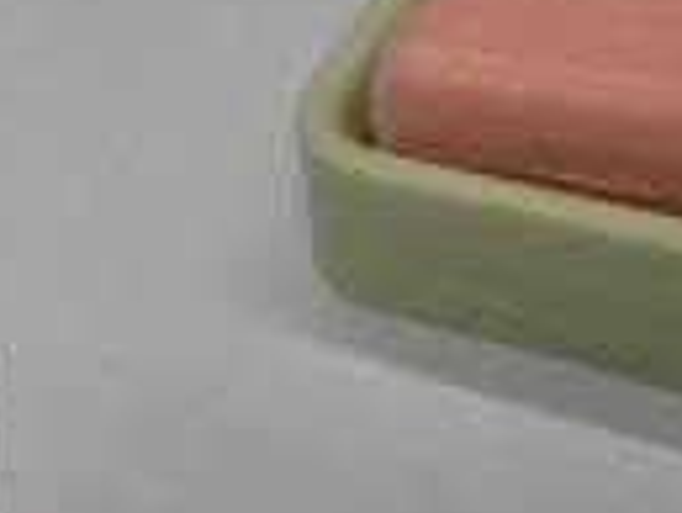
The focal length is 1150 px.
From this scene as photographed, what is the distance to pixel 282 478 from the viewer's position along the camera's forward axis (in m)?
0.192

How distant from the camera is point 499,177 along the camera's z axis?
193 millimetres

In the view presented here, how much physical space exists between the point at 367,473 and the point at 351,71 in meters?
0.073

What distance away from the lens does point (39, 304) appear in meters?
0.230

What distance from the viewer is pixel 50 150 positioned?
0.263 metres

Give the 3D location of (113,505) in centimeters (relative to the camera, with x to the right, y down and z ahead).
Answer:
(-3.9, 4.3, 19.4)

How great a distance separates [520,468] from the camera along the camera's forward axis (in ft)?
0.610

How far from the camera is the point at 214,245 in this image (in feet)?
0.765

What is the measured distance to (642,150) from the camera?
0.583 feet

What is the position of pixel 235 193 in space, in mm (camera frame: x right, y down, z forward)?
(-22, -13, 243)

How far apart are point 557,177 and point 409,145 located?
25 millimetres

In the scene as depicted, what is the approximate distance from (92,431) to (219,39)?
11.3cm

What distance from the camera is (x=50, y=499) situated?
0.645 ft

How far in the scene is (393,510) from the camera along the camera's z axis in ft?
0.604

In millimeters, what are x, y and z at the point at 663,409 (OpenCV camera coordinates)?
(53, 26, 189)
